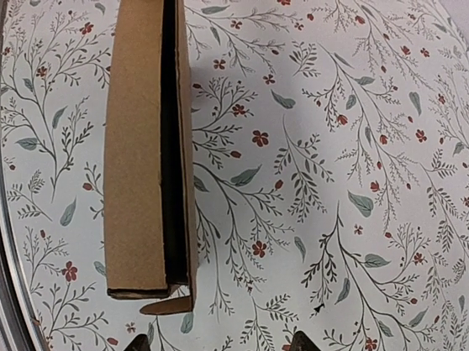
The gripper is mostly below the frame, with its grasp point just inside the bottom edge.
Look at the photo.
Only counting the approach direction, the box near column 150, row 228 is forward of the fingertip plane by 4.8 centimetres.
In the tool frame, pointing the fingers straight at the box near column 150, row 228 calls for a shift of 3.1 centimetres left and 2.2 centimetres up.
